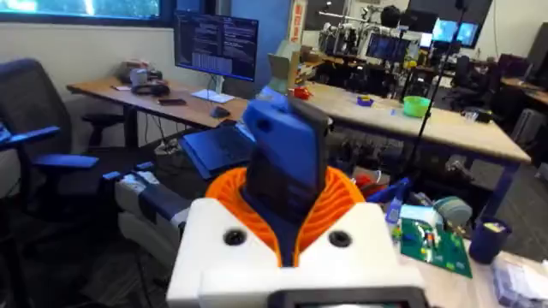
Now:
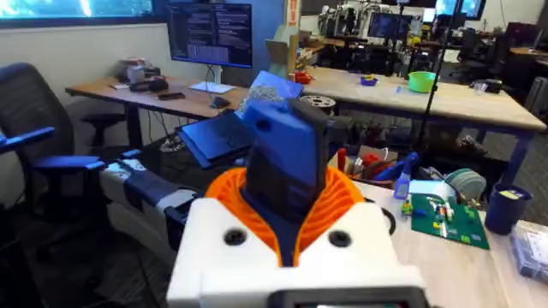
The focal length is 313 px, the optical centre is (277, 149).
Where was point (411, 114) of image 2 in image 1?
[404, 137]
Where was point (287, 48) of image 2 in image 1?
[288, 64]
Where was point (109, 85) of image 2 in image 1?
[111, 85]
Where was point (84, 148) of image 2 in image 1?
[81, 146]
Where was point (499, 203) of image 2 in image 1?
[483, 234]
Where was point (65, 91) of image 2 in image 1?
[66, 89]
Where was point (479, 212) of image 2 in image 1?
[464, 241]
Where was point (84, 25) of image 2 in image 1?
[89, 24]
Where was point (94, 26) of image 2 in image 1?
[99, 26]
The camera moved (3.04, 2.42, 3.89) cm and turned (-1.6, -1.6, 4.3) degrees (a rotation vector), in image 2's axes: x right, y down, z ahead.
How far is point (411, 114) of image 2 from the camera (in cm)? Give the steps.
Same point in image 1: (404, 137)
Lens distortion: small
Without the rotation = (404, 137) rotated by (1.6, 1.6, -4.3) degrees = (413, 118)
Disparity in y = 118 - 114 = 4 px, too small to triangulate
Depth ≈ 186.0 cm
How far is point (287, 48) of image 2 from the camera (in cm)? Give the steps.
Same point in image 1: (288, 64)
Lens distortion: small
Without the rotation = (288, 64) rotated by (1.6, 1.6, -4.3) degrees = (290, 54)
Disparity in y = 54 - 48 = 6 px, too small to triangulate
Depth ≈ 220.5 cm
